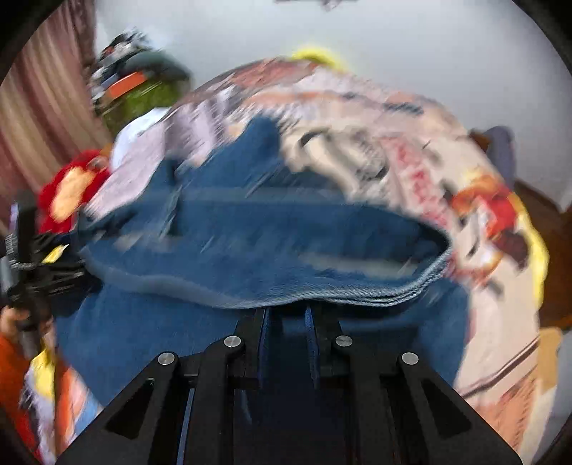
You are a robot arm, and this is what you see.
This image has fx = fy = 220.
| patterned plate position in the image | Not in frame. |
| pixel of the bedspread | x=393, y=143 |
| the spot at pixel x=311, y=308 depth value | 10.9cm. |
